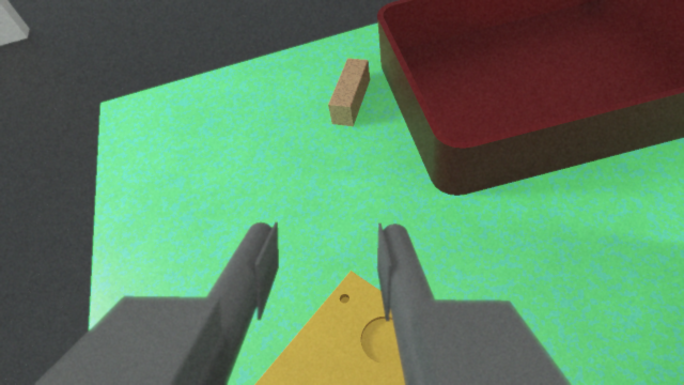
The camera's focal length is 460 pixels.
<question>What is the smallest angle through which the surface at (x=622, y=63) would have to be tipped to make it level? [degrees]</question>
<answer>0°</answer>
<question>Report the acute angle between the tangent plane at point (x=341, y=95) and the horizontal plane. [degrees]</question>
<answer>0°</answer>
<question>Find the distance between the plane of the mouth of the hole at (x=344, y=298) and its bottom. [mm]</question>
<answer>6 millimetres</answer>
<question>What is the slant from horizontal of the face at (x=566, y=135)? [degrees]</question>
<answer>90°</answer>
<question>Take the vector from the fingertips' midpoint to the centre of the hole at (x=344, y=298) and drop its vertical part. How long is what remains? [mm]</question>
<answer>64 millimetres</answer>
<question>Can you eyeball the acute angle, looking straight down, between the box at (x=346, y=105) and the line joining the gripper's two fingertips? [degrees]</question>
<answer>75°</answer>
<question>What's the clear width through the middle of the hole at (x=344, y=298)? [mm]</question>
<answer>8 millimetres</answer>
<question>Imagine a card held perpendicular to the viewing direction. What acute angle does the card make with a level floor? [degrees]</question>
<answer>37°</answer>
